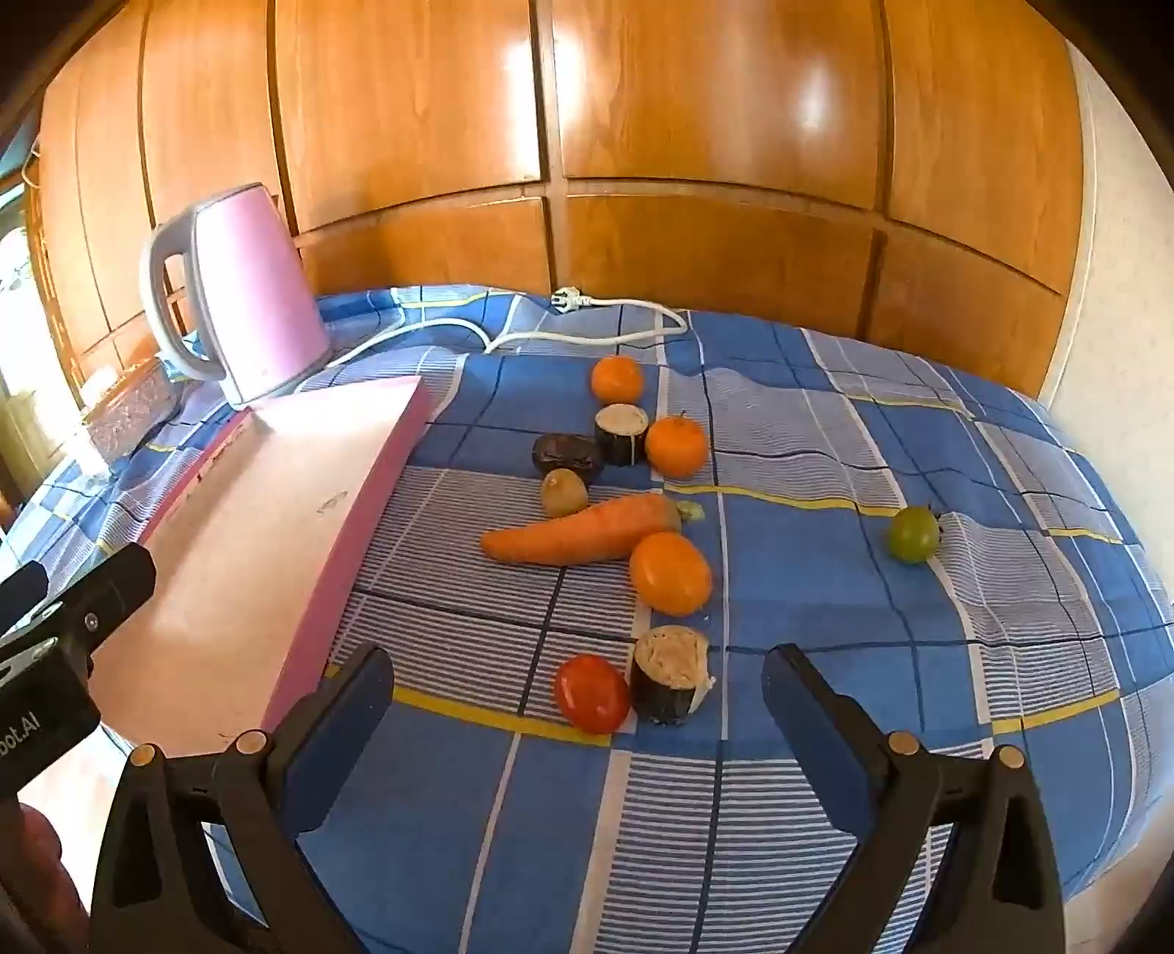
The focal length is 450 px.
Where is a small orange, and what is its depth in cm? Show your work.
Pixel: (670, 574)
Endpoints: (639, 544), (701, 606)
Apparent span = √((701 - 639)² + (606 - 544)²) = 88 px
Physical span ≈ 3.8 cm
Depth = focal length × physical span / apparent span = 450 × 3.8 / 88 = 19.4 cm
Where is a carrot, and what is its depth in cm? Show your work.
Pixel: (605, 531)
Endpoints: (495, 559), (677, 513)
Apparent span = √((677 - 495)² + (559 - 513)²) = 188 px
Physical span ≈ 9.1 cm
Depth = focal length × physical span / apparent span = 450 × 9.1 / 188 = 21.8 cm
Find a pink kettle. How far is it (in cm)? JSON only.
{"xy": [254, 312], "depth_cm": 32.8}
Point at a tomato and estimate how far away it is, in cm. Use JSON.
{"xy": [588, 687], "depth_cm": 14.8}
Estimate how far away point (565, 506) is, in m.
0.232
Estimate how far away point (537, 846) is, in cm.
12.2
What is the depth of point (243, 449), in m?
0.301
